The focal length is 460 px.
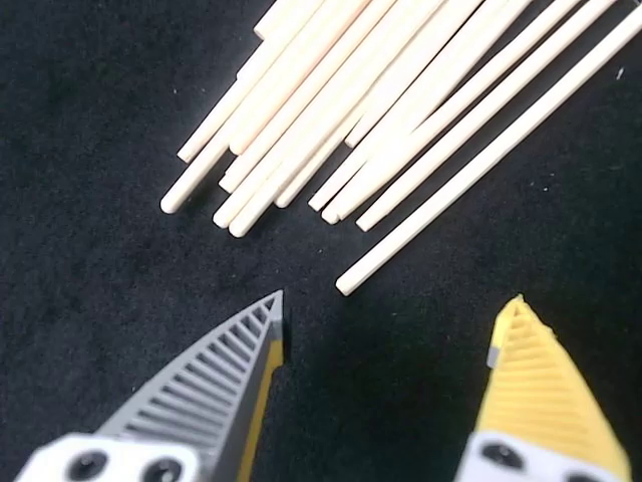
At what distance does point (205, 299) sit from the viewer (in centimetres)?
15.5

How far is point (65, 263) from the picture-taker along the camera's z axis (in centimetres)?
16.7

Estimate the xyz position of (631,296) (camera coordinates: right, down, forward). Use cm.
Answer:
(9.3, 1.8, 13.2)

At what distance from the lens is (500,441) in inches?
2.81

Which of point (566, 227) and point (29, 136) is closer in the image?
point (566, 227)

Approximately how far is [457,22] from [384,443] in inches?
5.29

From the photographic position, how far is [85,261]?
0.544 ft

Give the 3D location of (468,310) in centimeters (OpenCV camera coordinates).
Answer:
(4.8, 2.3, 13.9)

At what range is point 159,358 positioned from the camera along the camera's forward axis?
0.155 metres

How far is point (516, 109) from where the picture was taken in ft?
0.476

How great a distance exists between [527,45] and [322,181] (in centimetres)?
7.7

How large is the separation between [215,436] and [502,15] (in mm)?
147

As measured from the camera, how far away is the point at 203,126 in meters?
0.158

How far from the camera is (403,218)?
0.146 meters

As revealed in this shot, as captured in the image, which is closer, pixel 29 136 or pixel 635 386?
pixel 635 386

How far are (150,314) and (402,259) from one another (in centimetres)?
8.8

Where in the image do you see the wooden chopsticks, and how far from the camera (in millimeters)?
[401,121], 147 millimeters
